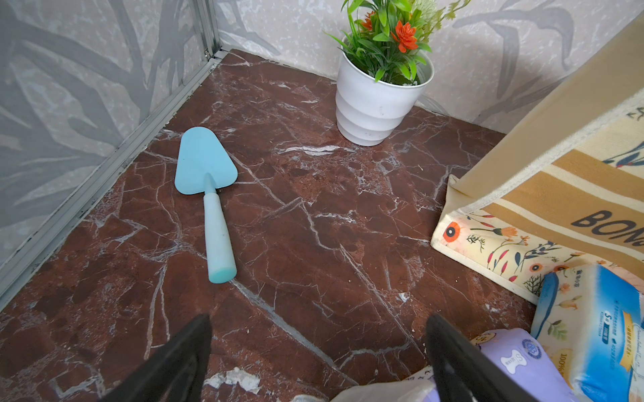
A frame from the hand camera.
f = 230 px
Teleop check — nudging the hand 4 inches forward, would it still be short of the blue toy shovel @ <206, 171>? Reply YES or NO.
YES

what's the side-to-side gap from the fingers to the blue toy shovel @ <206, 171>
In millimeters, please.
left 147 millimeters

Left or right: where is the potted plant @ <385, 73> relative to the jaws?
right

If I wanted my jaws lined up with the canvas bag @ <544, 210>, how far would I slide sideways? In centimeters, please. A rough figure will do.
right 22 centimeters

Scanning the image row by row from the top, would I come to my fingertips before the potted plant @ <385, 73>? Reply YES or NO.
NO

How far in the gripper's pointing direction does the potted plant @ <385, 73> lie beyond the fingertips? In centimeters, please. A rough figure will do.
25 centimeters

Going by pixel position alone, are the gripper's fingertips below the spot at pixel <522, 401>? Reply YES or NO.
NO

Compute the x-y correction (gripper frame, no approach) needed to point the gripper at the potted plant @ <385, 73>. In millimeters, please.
right 79 millimeters and up 93 millimeters

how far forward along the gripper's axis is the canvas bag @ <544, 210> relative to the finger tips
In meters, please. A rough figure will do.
0.13 meters

